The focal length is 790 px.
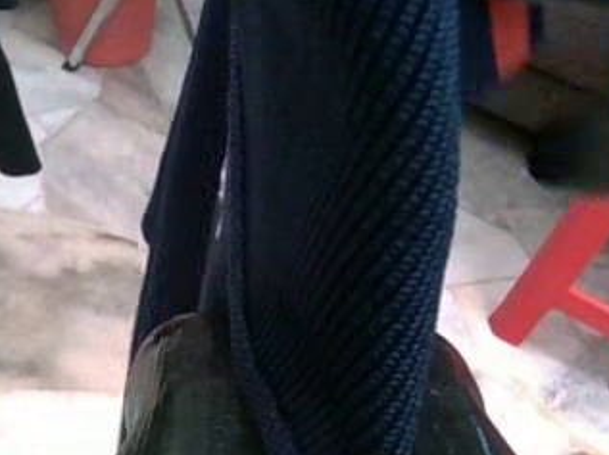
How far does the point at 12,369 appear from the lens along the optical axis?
95.1 cm

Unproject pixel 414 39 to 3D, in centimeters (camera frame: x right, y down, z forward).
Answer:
(0.8, -1.3, 5.7)

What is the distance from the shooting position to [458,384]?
6.9cm

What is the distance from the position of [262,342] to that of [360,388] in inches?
0.39

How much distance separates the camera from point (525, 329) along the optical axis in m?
1.118

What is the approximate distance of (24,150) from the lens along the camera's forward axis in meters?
0.880

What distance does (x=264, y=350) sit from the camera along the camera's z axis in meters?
0.064

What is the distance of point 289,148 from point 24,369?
980 millimetres

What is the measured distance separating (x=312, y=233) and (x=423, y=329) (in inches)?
0.44

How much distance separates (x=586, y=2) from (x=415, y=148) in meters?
0.178

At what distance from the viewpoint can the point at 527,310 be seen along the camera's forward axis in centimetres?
110.7

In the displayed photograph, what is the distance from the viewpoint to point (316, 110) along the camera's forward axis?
5.9 centimetres

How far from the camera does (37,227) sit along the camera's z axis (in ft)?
3.722

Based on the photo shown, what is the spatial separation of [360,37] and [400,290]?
18 millimetres

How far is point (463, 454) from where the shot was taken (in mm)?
61

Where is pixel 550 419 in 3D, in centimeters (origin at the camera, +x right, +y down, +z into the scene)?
(32.8, 25.9, 104.9)

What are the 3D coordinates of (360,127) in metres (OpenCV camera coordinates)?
(0.004, -0.007, 0.057)
